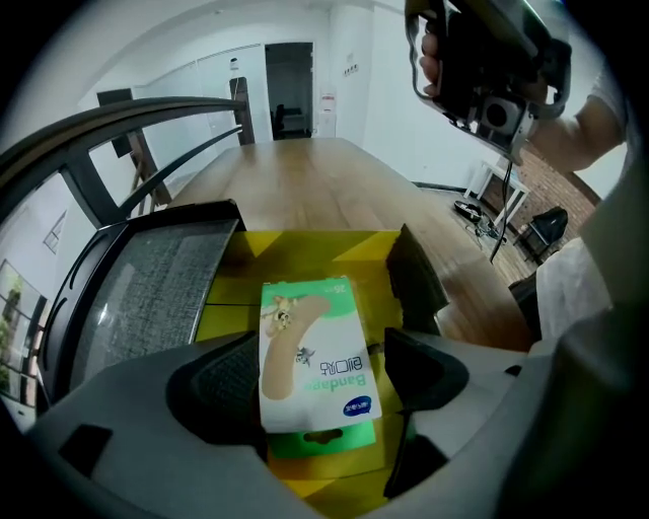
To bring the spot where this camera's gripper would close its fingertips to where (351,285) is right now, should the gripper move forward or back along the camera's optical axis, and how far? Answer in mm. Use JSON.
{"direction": "forward", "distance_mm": 49}

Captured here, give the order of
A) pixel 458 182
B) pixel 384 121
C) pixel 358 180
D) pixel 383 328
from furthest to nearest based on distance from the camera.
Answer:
pixel 458 182, pixel 384 121, pixel 358 180, pixel 383 328

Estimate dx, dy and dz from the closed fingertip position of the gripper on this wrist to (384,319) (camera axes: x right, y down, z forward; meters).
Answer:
(0.050, 0.006, 0.028)

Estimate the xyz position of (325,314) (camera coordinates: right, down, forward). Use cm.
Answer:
(0.0, 4.4, 11.6)

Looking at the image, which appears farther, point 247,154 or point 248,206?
point 247,154

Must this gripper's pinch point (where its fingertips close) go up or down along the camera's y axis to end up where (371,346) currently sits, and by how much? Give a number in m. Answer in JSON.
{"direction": "down", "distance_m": 0.024}

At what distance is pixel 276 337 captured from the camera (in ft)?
0.339

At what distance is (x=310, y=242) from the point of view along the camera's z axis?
0.500ft

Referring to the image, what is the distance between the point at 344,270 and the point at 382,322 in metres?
0.069

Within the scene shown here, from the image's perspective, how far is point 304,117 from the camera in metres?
3.021

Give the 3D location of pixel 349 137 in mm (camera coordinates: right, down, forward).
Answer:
(377, -1885, 1994)

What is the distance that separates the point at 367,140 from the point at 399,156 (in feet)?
1.901

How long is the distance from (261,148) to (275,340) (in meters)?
0.752

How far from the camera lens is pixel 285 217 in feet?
0.766

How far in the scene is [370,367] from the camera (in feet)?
0.297

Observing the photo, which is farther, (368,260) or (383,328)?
(368,260)

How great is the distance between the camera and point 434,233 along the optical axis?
225 millimetres

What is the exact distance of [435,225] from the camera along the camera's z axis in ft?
0.788

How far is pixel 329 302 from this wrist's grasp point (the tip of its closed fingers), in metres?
0.022

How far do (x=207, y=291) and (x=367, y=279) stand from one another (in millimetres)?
146

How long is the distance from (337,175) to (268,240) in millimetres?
287

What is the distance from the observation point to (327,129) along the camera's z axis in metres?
2.401

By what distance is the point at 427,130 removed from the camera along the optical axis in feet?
5.340

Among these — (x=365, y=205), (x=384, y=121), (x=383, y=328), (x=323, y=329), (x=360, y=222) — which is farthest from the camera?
(x=384, y=121)

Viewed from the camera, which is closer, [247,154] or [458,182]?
[247,154]

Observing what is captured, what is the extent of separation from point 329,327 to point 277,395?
0.209 feet

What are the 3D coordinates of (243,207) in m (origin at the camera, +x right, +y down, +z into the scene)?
(-0.148, -0.094, 0.252)
